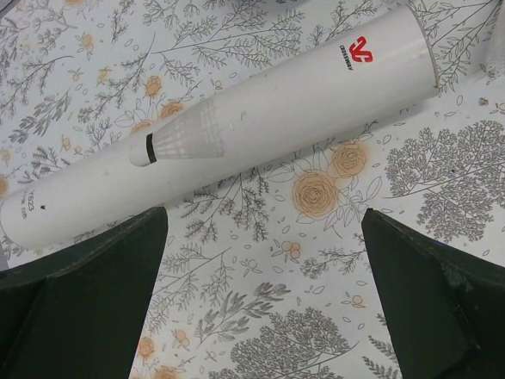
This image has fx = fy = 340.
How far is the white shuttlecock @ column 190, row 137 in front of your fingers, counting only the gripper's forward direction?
The gripper's remaining advance to be level with the white shuttlecock @ column 190, row 137 is 4.0 inches.
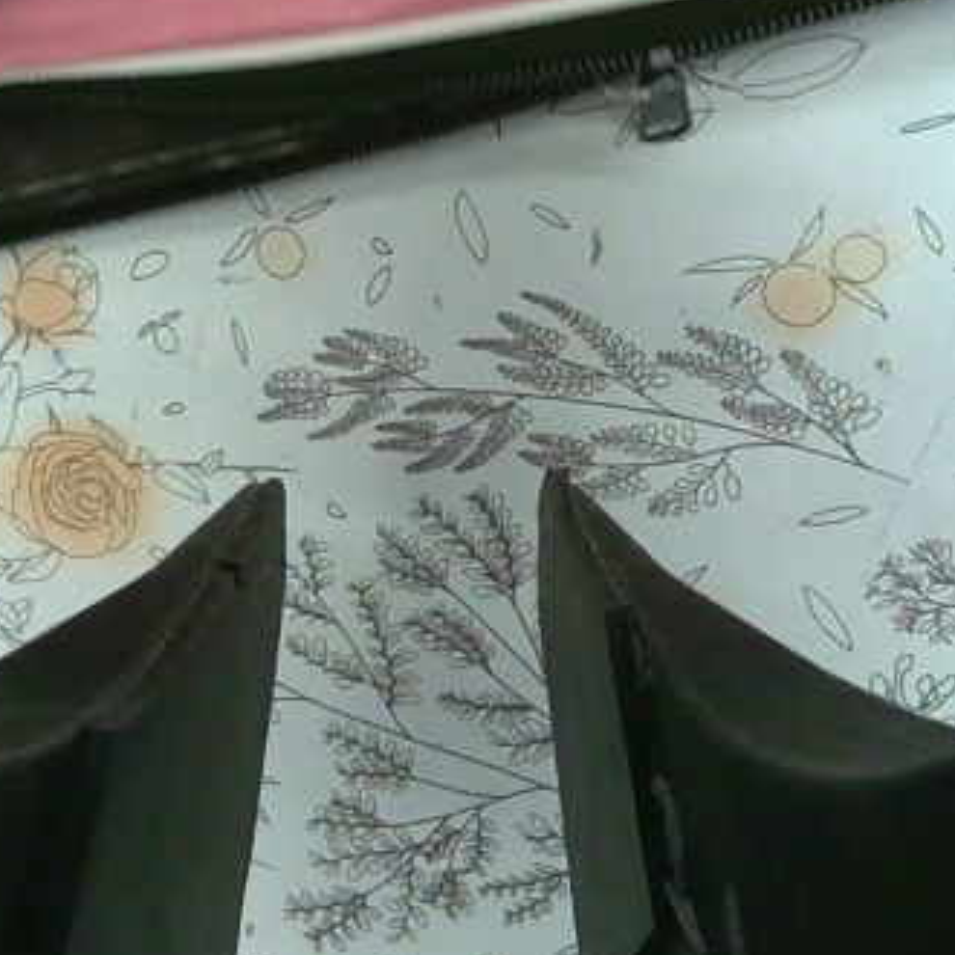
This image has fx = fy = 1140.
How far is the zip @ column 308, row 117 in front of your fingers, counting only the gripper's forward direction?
The gripper's remaining advance to be level with the zip @ column 308, row 117 is 2.8 inches.
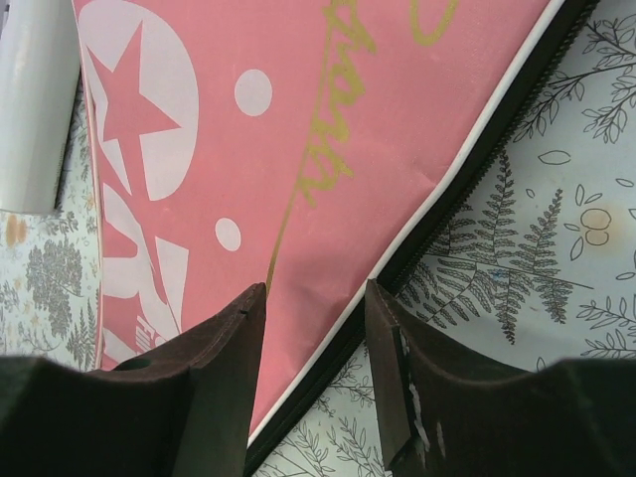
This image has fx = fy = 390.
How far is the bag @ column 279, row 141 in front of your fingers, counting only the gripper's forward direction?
The gripper's remaining advance to be level with the bag @ column 279, row 141 is 1.8 inches.
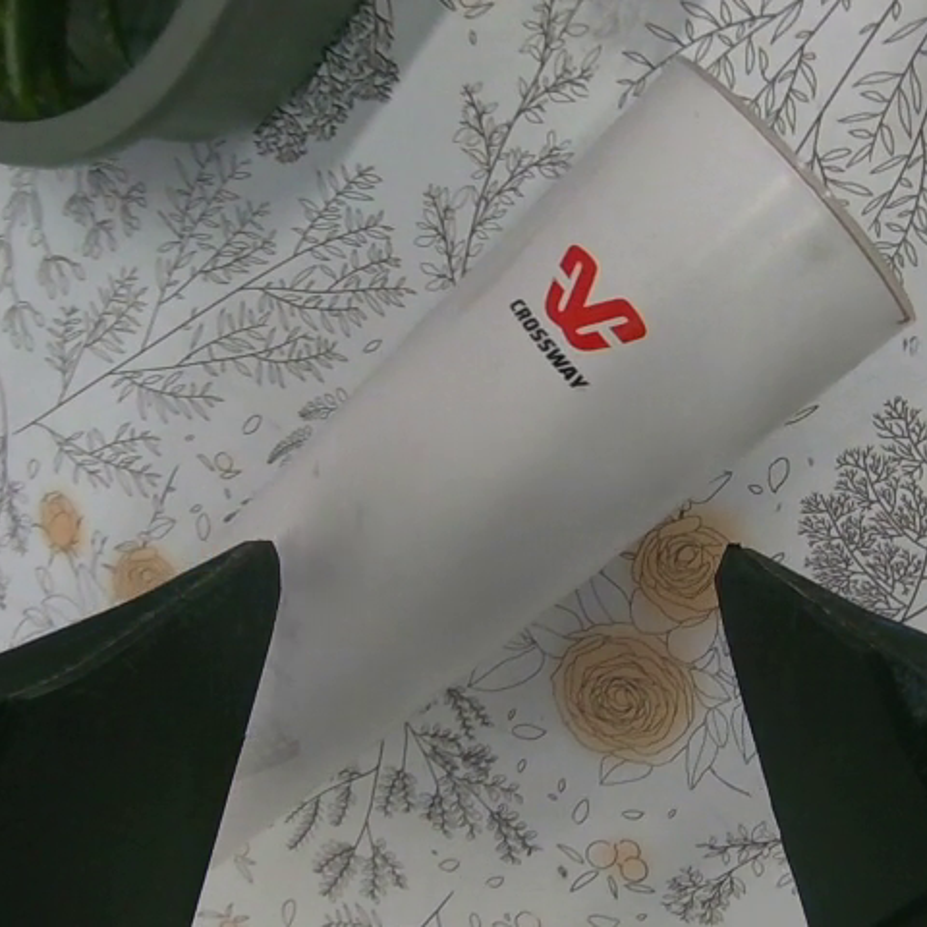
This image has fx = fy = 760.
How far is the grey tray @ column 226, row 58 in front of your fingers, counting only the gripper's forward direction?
The gripper's remaining advance to be level with the grey tray @ column 226, row 58 is 3.1 inches.
